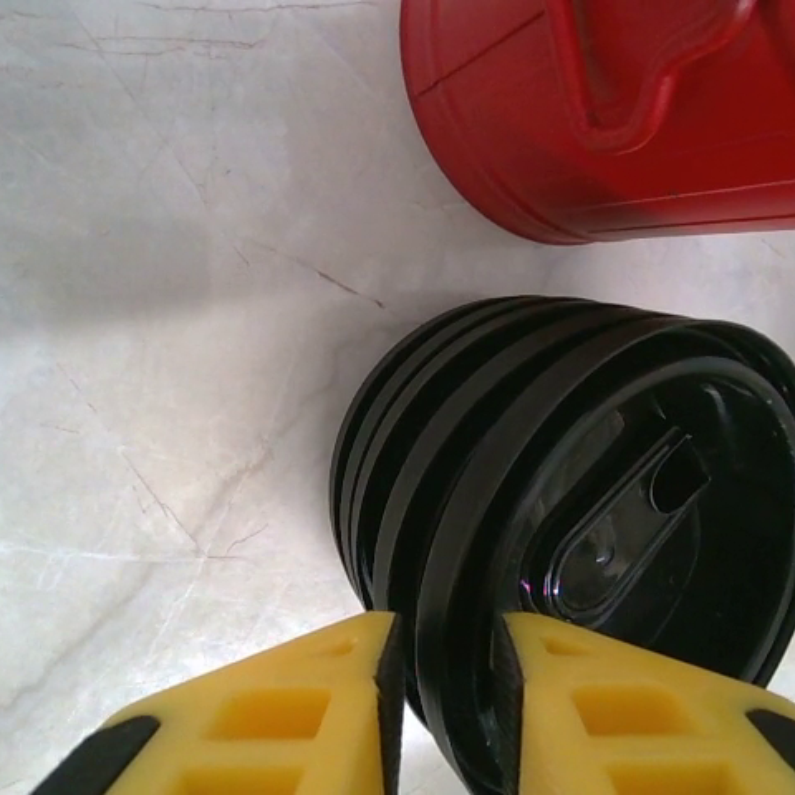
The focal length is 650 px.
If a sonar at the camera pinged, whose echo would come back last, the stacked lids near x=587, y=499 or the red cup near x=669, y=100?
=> The stacked lids.
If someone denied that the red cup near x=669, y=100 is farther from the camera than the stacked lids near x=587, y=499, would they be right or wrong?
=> Right.
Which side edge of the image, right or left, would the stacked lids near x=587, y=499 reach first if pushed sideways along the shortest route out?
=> Right.
